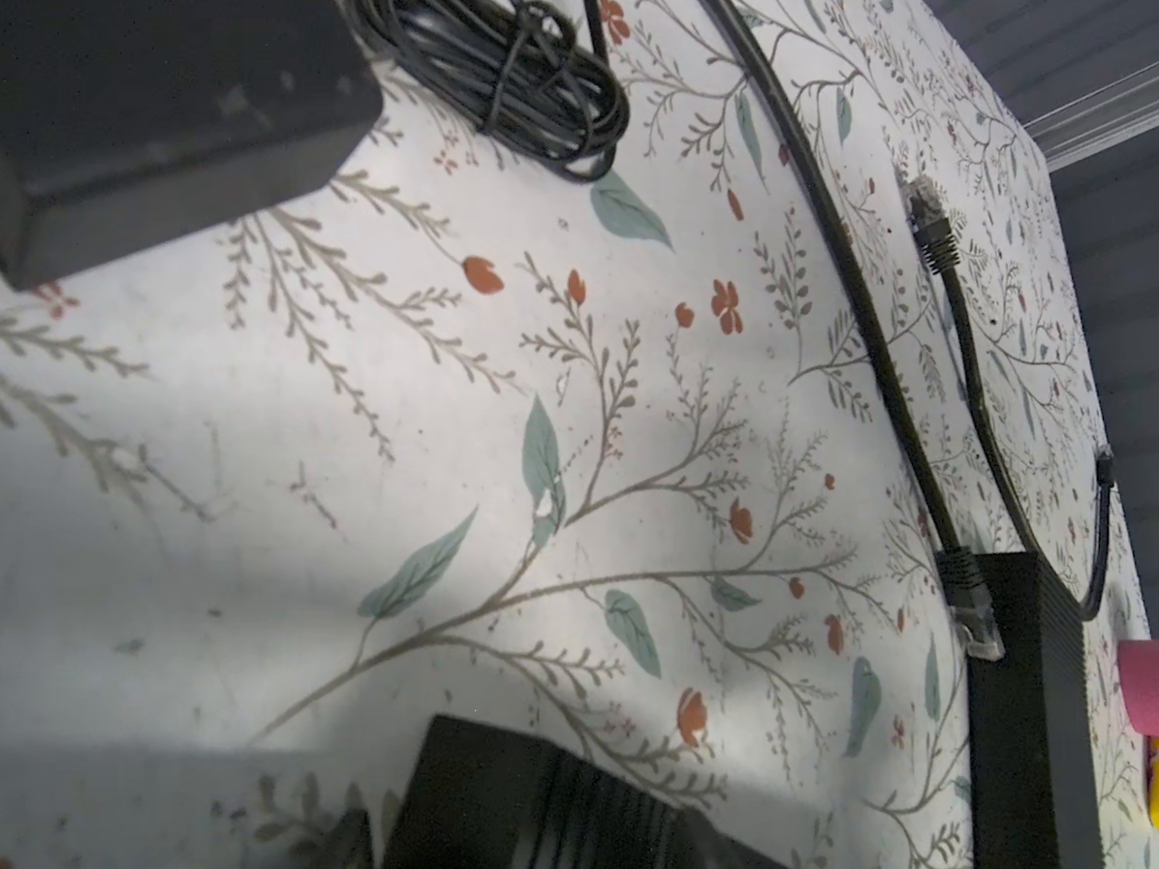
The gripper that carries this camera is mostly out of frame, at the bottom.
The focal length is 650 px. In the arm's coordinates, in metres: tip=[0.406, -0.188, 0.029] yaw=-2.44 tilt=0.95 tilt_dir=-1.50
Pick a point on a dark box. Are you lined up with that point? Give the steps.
Dark box: pixel (110, 53)
Going straight down, the gripper lands at: (516, 853)
Error right in the image ≈ -0.063 m
Error up in the image ≈ 0.085 m
Image right, in the arm's axes = (cos(yaw), sin(yaw)) = (cos(-2.44), sin(-2.44)) = (-0.764, -0.645)
Image up, in the arm's axes = (-sin(yaw), cos(yaw)) = (0.645, -0.764)
Move = error right × image right + error up × image up = -0.063 × (-0.764, -0.645) + 0.085 × (0.645, -0.764) = (0.103, -0.024) m
Goal = tip + move = (0.406, -0.188) + (0.103, -0.024) = (0.509, -0.212) m
Distance to move = √(0.103² + (-0.024)²) = 0.106 m
Lined up (within 0.02 m)? 0.106 ≥ 0.02, so no
